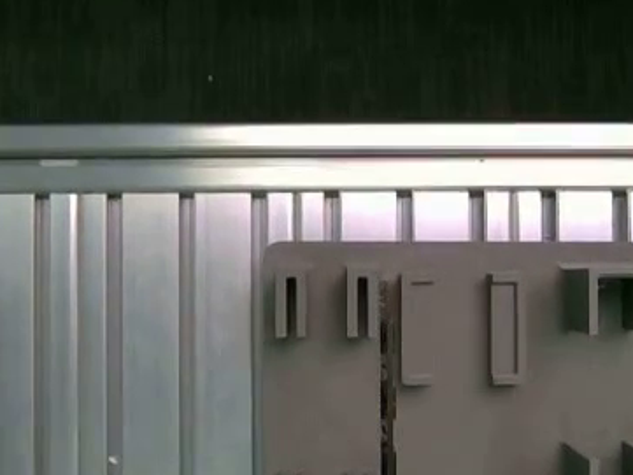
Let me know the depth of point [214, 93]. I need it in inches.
About 47.7 in
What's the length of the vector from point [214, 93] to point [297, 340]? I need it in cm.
About 90.7 cm
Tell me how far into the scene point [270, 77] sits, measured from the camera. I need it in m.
About 1.213 m
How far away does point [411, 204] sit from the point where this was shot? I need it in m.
About 0.383 m
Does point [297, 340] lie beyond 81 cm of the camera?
No
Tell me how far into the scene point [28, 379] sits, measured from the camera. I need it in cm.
About 38.1 cm
